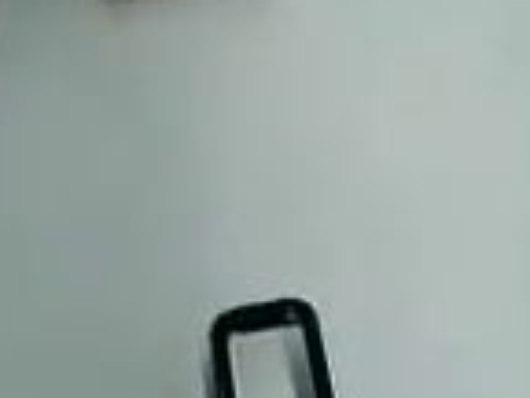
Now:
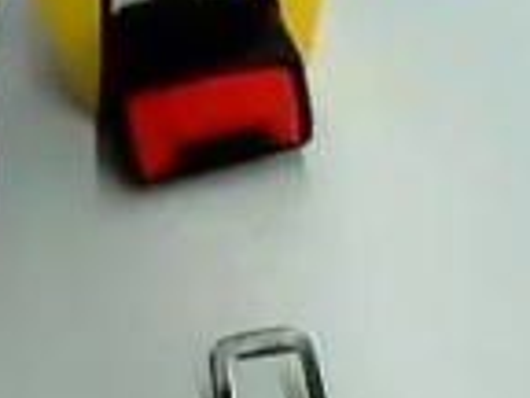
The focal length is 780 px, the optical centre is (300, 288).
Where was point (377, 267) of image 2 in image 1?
[317, 35]
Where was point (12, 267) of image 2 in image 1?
[14, 44]
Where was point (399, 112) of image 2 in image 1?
out of view
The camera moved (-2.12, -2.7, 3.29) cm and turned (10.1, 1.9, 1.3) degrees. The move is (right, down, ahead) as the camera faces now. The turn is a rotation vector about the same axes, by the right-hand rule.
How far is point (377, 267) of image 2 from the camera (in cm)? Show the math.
Same point in image 1: (317, 35)
Lens distortion: too large to triangulate
Depth by eye ≈ 18.1 cm
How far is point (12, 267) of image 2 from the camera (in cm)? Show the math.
Same point in image 1: (14, 44)
Lens distortion: too large to triangulate
Depth by eye ≈ 18.7 cm
